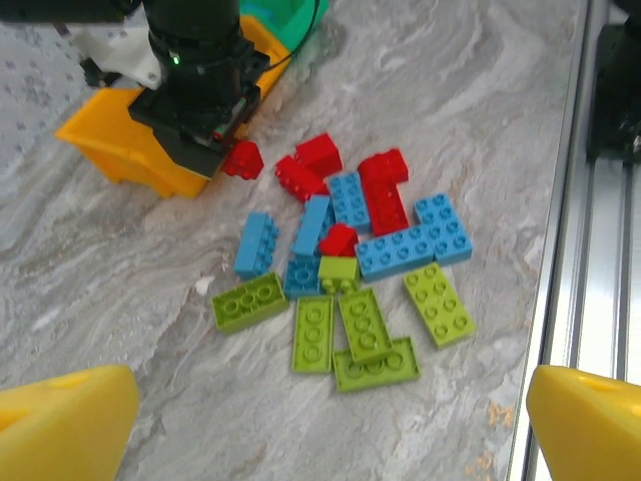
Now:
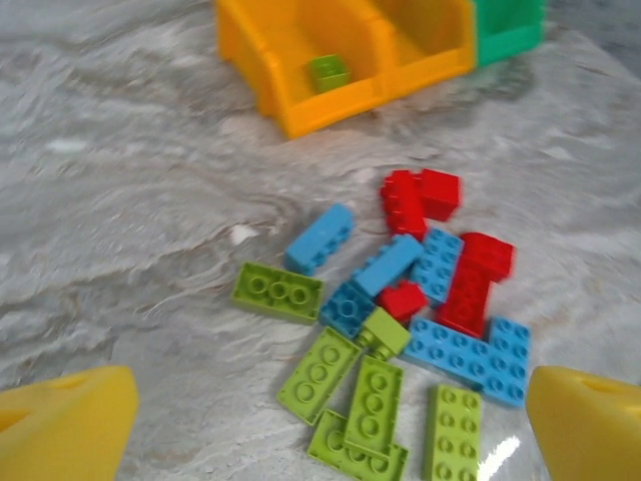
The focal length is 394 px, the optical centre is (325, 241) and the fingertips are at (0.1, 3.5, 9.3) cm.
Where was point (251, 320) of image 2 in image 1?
[246, 335]
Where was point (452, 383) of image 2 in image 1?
[412, 270]
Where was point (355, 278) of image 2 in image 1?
[293, 251]
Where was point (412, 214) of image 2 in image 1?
[306, 181]
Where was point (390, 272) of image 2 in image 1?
[316, 229]
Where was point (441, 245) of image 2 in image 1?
[342, 186]
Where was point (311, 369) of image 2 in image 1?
[307, 334]
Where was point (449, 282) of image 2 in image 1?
[364, 205]
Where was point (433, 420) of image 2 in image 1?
[415, 305]
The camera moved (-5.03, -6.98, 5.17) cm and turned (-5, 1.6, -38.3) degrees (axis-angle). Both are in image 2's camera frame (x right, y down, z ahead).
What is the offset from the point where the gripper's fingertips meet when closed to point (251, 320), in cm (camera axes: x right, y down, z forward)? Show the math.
Same point in image 1: (246, 335)
Lens distortion: small
Corrected for the turn = (246, 335) rotated by (5, -1.6, 38.3) degrees = (206, 230)
Disparity in y = 230 − 320 = -90 px
Pixels from centre = 230 − 241 = -11 px
Depth = (focal length × move down − pixels from centre × move ahead) ÷ disparity = (394 × (-6.98) − (-11) × 5.17) ÷ (-90) = (-2750.12 − (-56.87)) ÷ (-90) = -2693.25 ÷ (-90) = 29.9 cm
Right of the camera = (x − centre x) × depth ÷ focal length = (251 − 325) × 29.9 ÷ 394 = -5.6 cm
Down from the camera = (y − centre y) × depth ÷ focal length = (320 − 241) × 29.9 ÷ 394 = 6.0 cm
Offset = (right, down, depth) − fingertips = (-5.6, 6.0, 29.9) − (0.1, 3.5, 9.3) = (-5.7, 2.5, 20.6) cm
Between the fingers? no
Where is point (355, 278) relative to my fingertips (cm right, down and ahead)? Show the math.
Same point in image 1: (293, 251)
Lens distortion: small
Corrected for the turn = (293, 251) rotated by (5, -1.6, 38.3) degrees = (294, 193)
Disparity in y = 193 − 278 = -85 px
Pixels from centre = 193 − 241 = -48 px
Depth = (focal length × move down − pixels from centre × move ahead) ÷ disparity = (394 × (-6.98) − (-48) × 5.17) ÷ (-85) = (-2750.12 − (-248.16)) ÷ (-85) = -2501.96 ÷ (-85) = 29.4 cm
Right of the camera = (x − centre x) × depth ÷ focal length = (355 − 325) × 29.4 ÷ 394 = 2.2 cm
Down from the camera = (y − centre y) × depth ÷ focal length = (278 − 241) × 29.4 ÷ 394 = 2.8 cm
Offset = (right, down, depth) − fingertips = (2.2, 2.8, 29.4) − (0.1, 3.5, 9.3) = (2.1, -0.7, 20.1) cm
Between the fingers? no
